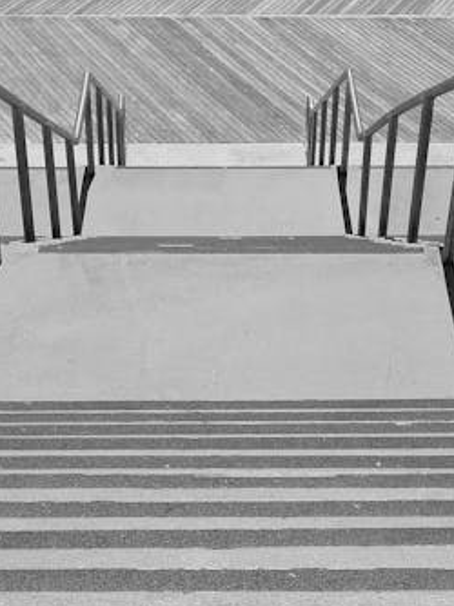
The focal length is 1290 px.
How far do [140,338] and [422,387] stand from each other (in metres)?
1.08

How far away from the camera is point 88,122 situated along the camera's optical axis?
26.8 ft

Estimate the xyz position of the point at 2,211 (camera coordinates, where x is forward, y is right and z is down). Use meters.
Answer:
(7.86, -1.37, -0.56)

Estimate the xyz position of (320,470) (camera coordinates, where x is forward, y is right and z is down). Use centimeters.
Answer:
(327, 24, 43)

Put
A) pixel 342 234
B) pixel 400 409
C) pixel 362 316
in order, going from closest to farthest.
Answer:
1. pixel 400 409
2. pixel 362 316
3. pixel 342 234

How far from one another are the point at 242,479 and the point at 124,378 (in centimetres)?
143

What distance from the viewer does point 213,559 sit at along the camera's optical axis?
2.71 m

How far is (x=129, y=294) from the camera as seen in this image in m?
5.30

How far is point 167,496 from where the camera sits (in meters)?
3.09

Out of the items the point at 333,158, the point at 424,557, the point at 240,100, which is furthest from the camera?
the point at 240,100

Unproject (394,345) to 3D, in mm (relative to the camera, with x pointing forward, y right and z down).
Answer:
(4755, 622, 158)

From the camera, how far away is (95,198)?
8.05 metres

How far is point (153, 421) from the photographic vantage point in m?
3.92

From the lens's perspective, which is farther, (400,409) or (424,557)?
(400,409)

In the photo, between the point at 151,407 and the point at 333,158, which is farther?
the point at 333,158

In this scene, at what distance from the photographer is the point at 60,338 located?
484cm

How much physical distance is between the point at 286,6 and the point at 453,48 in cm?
188

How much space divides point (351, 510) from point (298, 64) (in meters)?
9.87

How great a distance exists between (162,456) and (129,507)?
47cm

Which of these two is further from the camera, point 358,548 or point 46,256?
point 46,256

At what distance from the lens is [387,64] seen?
1232 cm

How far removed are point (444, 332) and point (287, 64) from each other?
26.3ft

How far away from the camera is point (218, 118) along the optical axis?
38.4 feet
